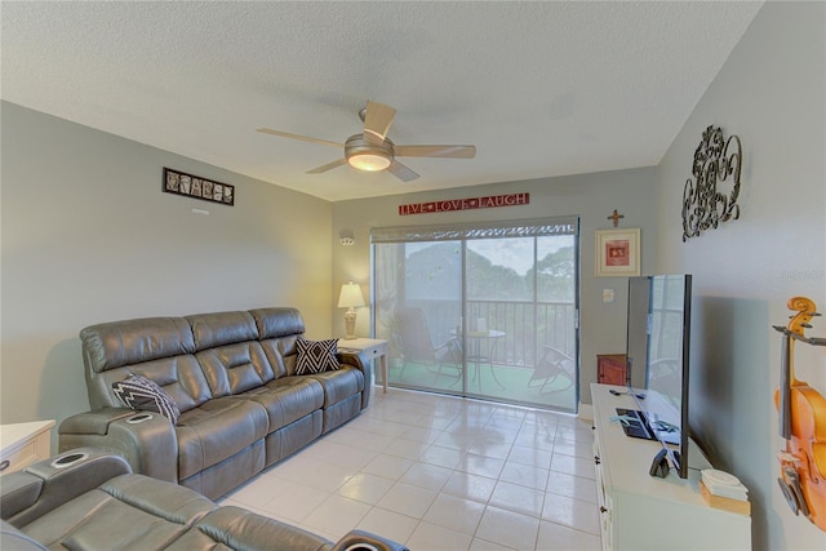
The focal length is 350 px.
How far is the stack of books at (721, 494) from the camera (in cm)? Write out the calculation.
Opposite edges: (699, 484), (748, 496)
Physical size: about 18.8 cm
Apparent size = sqrt((748 - 699)^2 + (496 - 484)^2) = 50 px
Distance = focal length * physical size / apparent size = 350 * 18.8 / 50 = 131.6 cm
